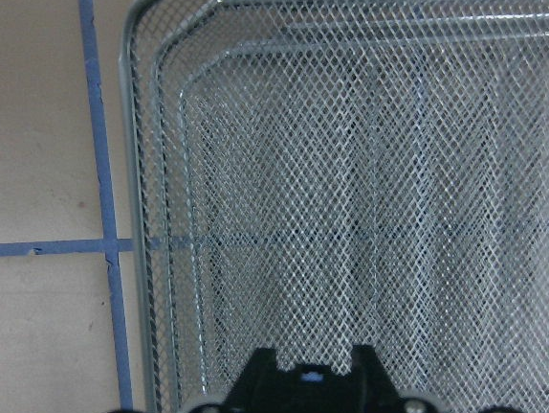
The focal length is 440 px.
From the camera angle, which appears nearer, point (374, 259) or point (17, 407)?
point (374, 259)

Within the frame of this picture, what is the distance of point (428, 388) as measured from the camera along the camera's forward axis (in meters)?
0.335

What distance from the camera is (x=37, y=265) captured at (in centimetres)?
34.1

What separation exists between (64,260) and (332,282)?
0.204m

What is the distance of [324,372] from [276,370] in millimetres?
15

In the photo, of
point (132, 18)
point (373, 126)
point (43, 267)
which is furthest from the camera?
point (43, 267)

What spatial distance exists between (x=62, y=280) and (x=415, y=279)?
267 millimetres

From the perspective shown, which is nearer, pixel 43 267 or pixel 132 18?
pixel 132 18

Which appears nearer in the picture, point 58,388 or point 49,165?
point 49,165

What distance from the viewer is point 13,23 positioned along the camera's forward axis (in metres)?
0.316

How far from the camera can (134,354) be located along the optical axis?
1.154 feet

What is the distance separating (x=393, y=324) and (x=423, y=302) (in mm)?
27

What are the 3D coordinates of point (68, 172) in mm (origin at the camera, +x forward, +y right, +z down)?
(331, -153, -26)

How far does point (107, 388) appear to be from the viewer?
35.6 centimetres

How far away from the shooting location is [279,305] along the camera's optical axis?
0.328 metres

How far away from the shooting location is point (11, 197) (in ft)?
1.095

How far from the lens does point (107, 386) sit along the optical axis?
0.356m

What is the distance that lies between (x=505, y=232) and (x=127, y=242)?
0.920 ft

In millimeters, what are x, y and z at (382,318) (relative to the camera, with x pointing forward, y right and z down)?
(325, 79, 82)

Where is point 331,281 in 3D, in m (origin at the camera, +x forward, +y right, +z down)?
(0.322, 0.041, 0.054)

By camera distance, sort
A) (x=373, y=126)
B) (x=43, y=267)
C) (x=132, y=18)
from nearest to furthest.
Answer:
(x=132, y=18), (x=373, y=126), (x=43, y=267)

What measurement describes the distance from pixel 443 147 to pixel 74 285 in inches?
11.57

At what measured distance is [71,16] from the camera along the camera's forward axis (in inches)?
12.44
